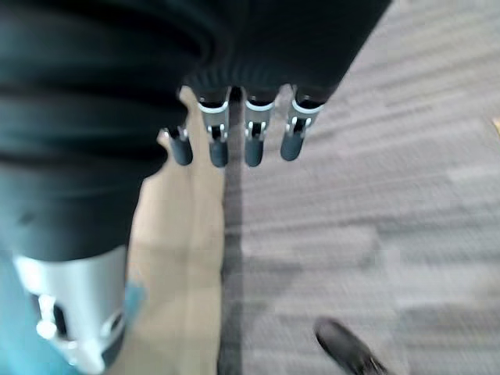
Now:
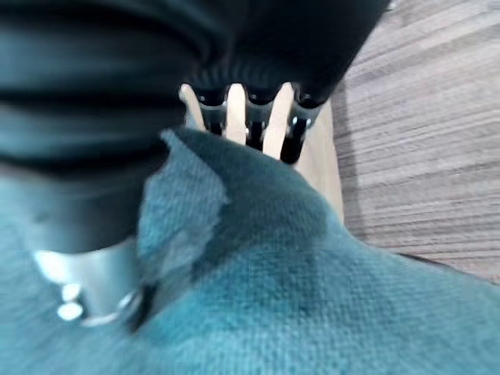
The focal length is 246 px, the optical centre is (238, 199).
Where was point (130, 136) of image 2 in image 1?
on the gripper
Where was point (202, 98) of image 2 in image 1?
on the gripper
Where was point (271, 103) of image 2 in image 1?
on the gripper
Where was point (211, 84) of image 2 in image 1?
on the gripper
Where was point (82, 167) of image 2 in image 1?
on the gripper
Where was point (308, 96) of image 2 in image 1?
on the gripper
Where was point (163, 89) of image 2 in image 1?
on the gripper
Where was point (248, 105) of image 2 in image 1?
on the gripper
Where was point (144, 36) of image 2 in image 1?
on the gripper
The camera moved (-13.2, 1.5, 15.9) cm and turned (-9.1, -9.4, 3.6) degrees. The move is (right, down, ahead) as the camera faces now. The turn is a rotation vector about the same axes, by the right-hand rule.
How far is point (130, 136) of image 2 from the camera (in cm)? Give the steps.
Match in image 1: it moves with the camera, so can't triangulate
Depth: about 5.1 cm
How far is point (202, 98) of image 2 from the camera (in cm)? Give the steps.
Match in image 1: it moves with the camera, so can't triangulate
Depth: about 13.5 cm
